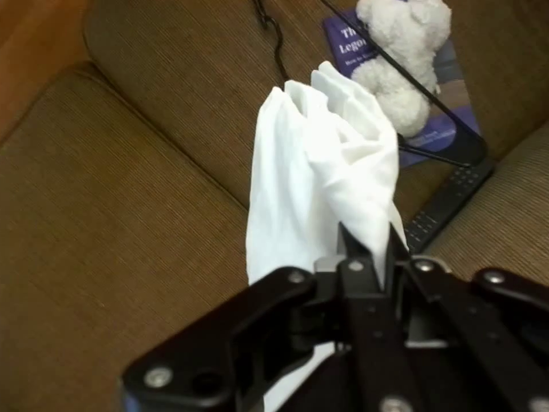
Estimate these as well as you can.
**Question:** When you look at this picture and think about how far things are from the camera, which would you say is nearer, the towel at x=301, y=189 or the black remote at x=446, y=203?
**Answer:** towel

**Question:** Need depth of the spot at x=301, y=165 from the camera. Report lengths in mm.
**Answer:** 176

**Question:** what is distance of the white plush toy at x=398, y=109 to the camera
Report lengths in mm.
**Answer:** 526

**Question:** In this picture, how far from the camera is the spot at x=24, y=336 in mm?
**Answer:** 703

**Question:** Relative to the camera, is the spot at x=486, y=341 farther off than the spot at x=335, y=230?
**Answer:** no

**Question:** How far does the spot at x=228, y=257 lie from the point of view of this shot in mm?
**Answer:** 645

